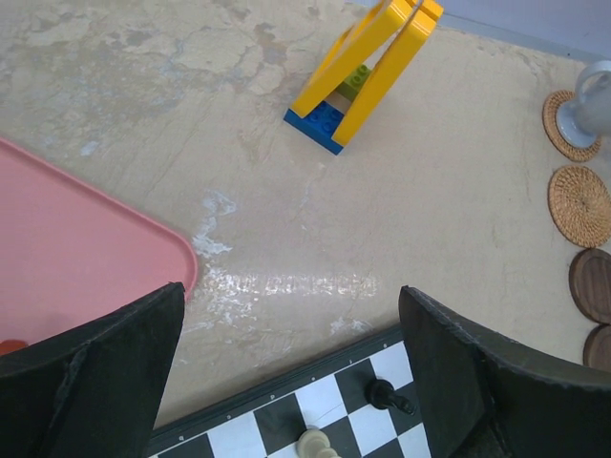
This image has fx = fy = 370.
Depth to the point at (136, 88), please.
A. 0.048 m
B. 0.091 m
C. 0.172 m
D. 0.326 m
D. 0.326 m
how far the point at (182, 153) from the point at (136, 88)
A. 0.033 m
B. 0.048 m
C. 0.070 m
C. 0.070 m
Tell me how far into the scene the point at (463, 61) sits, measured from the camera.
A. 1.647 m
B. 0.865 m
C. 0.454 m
C. 0.454 m
